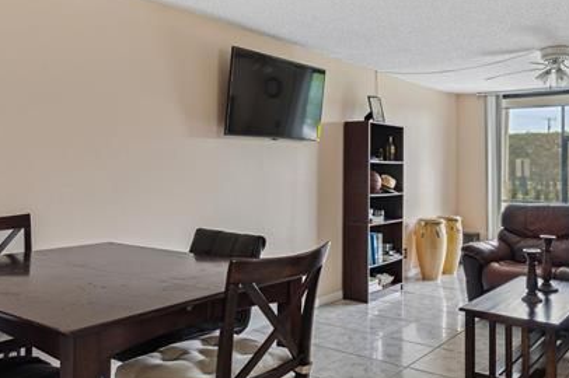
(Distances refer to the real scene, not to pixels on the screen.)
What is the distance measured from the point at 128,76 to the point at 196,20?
0.68 m

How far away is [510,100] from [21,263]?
6122mm

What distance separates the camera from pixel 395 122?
230 inches

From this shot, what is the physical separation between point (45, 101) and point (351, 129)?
2.71 meters

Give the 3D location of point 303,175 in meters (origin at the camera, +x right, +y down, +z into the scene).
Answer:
(0.19, -0.12, 4.72)

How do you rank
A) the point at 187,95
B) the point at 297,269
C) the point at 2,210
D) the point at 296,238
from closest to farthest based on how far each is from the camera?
the point at 297,269 < the point at 2,210 < the point at 187,95 < the point at 296,238

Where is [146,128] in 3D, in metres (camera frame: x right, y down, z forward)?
(-0.85, -0.39, 3.58)

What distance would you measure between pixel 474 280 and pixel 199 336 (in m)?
2.67

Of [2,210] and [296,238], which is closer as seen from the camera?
[2,210]

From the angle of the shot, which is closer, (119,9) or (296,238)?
(119,9)

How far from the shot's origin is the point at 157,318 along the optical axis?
5.37 feet

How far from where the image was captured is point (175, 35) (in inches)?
146

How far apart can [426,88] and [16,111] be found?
4752 millimetres

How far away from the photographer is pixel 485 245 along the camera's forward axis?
4361 millimetres

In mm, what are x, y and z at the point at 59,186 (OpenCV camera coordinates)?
(-1228, -13, 3216)

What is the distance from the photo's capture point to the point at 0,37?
300 centimetres

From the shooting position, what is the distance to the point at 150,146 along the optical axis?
360 cm

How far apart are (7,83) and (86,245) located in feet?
3.07

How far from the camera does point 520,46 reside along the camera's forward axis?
4.17 m

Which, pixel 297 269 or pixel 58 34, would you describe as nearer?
pixel 297 269

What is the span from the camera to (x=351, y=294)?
5058 millimetres

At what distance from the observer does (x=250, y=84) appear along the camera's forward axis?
398 centimetres

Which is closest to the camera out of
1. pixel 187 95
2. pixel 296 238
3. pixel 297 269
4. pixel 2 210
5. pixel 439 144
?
pixel 297 269
